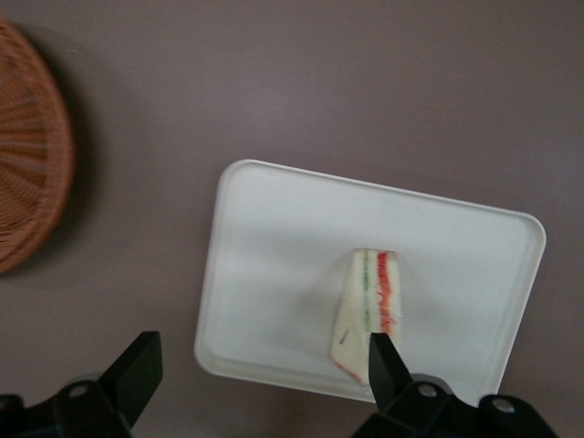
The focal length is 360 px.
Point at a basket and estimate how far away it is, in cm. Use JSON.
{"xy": [27, 155], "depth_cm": 38.6}
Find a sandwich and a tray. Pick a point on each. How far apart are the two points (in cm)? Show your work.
Sandwich: pixel (369, 307), depth ≈ 37.5 cm
Tray: pixel (275, 236), depth ≈ 41.3 cm
Difference in the image plane ≈ 12.5 cm
Depth difference = 41.3 − 37.5 = 3.8 cm
Straight-line distance = √(difference in the image plane² + depth difference²) = √(12.5² + 3.8²) = 13.1 cm
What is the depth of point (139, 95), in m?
0.388
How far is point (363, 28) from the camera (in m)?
0.376
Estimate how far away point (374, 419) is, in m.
0.084
